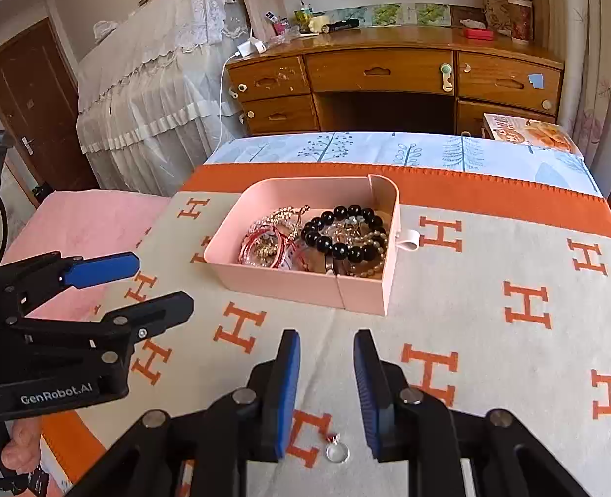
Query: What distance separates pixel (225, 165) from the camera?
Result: It's roughly 502 millimeters from the lens.
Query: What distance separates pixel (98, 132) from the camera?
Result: It's roughly 1533 millimeters from the lens.
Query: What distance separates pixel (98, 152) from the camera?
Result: It's roughly 1692 millimeters from the lens.
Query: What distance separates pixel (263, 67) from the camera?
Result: It's roughly 955 millimeters from the lens.
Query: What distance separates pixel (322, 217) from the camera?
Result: It's roughly 325 millimeters from the lens.
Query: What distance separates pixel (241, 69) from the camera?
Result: It's roughly 986 millimeters from the lens.
